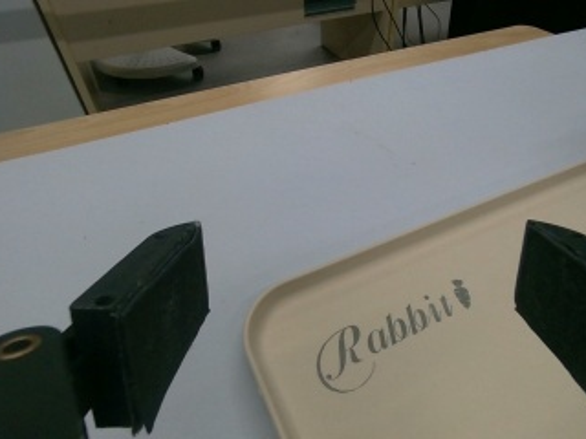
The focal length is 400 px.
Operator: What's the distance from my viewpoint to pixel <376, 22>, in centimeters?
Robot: Depth: 149.7 centimeters.
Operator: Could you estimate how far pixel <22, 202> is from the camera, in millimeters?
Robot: I'd estimate 312 millimeters.
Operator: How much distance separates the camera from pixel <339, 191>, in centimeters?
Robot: Close to 30.1 centimeters.
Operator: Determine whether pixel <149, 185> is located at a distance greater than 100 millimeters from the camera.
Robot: Yes
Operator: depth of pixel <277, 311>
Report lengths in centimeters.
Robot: Approximately 22.4 centimeters.
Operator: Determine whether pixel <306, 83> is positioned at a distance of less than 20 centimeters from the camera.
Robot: No
